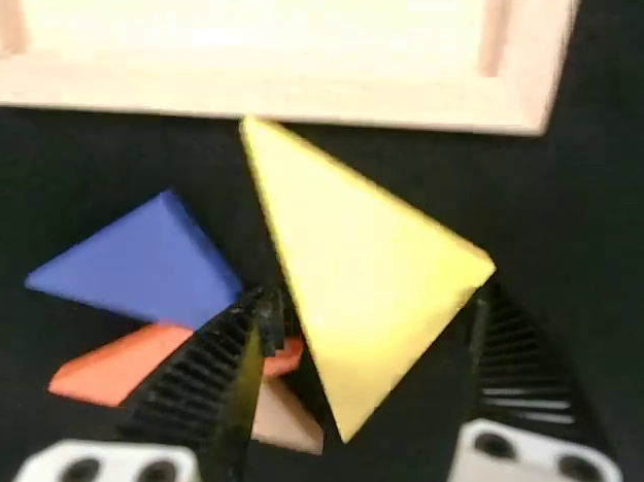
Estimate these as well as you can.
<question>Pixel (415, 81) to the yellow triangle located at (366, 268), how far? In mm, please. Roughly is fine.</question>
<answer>49 millimetres</answer>
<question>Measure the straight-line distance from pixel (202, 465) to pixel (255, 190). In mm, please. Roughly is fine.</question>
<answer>64 millimetres</answer>
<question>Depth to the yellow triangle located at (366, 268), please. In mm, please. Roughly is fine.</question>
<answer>126 millimetres</answer>
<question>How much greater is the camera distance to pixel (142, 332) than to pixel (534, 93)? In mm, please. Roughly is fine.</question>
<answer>33 millimetres</answer>
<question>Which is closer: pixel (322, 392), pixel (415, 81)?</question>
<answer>pixel (415, 81)</answer>
